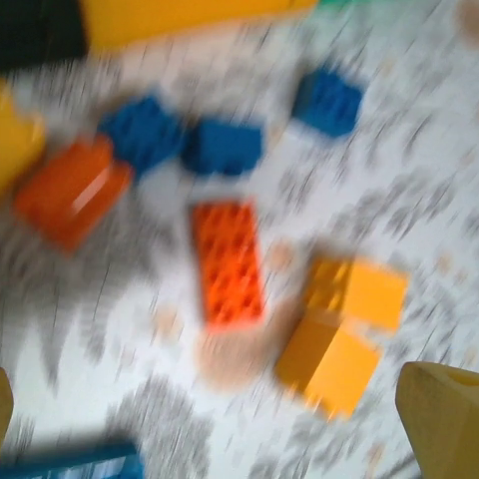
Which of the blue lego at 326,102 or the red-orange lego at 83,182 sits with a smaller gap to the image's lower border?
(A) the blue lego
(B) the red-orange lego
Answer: B
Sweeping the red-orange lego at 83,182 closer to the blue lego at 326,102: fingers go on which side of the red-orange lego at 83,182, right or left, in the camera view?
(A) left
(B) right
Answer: A
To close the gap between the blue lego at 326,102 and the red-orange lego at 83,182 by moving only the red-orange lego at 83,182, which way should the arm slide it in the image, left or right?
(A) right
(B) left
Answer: A
